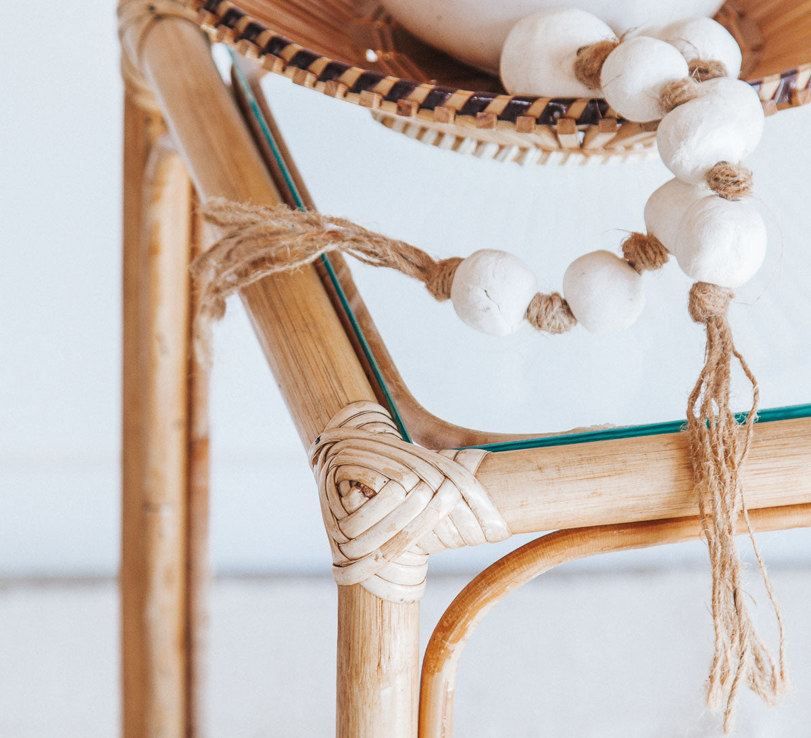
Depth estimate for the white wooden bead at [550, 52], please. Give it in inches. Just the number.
13.4
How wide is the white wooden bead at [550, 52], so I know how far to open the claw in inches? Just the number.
1.1
